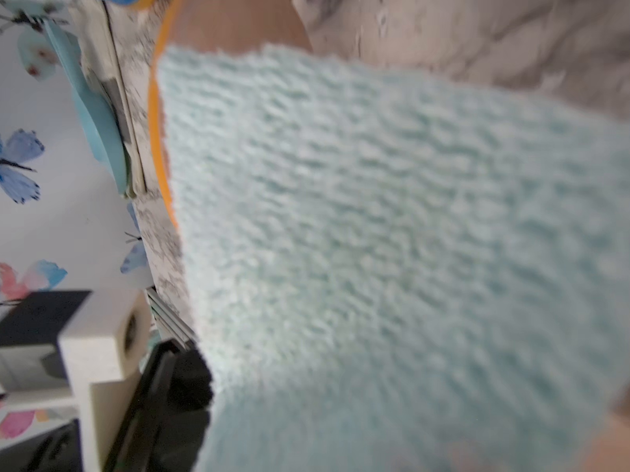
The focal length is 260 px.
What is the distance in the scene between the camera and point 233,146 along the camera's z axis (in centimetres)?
4.7

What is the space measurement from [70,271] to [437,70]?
664 mm

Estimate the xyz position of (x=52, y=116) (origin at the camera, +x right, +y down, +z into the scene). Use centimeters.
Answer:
(-41.8, -18.0, 46.6)

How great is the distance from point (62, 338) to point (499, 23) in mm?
187

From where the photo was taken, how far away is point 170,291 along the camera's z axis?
0.48 meters

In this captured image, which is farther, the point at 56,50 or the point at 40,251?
the point at 40,251

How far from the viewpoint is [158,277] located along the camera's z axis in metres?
0.52

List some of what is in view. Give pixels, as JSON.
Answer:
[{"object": "cloth", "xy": [369, 245]}]

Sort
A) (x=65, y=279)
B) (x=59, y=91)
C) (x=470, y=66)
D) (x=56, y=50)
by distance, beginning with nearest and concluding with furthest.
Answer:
(x=470, y=66), (x=56, y=50), (x=59, y=91), (x=65, y=279)

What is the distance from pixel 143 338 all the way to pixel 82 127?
522 millimetres

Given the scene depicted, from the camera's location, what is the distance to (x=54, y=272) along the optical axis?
20.27 inches

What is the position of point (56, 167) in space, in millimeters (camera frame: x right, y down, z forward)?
(-428, -107, 484)

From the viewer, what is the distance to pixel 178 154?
0.167ft

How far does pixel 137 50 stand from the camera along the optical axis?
0.31 m

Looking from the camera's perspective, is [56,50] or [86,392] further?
[56,50]

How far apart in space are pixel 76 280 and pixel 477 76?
0.68 metres

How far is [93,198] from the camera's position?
52.4 cm

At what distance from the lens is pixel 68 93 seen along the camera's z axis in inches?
18.51
